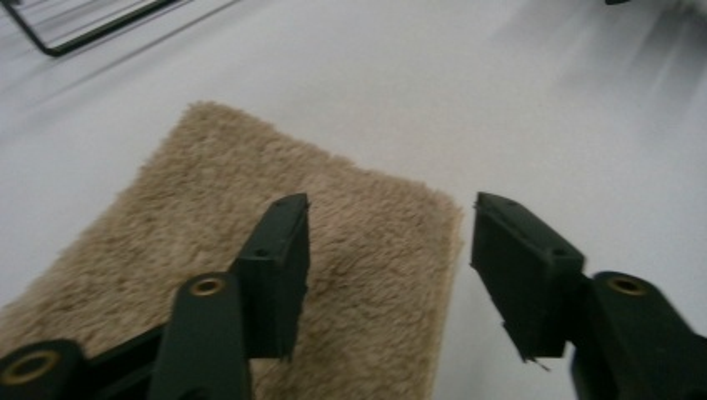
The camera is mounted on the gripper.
farther of the point at (444,119) and the point at (454,214) ... point at (444,119)
camera range to the point at (129,200) (centimeters) ... 13.6
the point at (137,44) distance from viewpoint (centimeters) ... 20.3
distance from camera to the point at (60,80) (centimeters) ... 18.5
